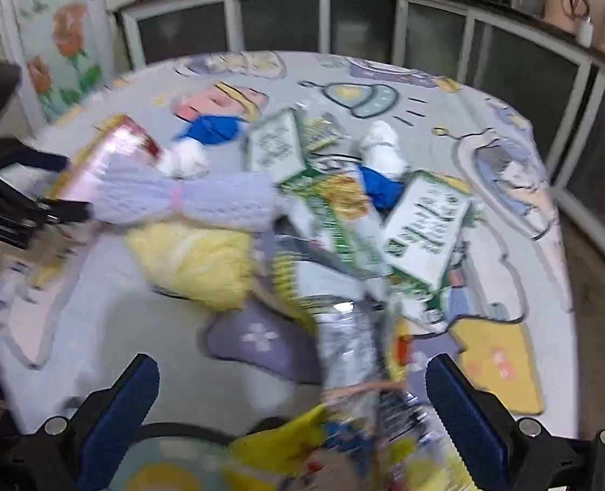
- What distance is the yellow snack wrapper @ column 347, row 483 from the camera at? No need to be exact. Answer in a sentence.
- The yellow snack wrapper @ column 347, row 483 appears at a camera distance of 11 centimeters.
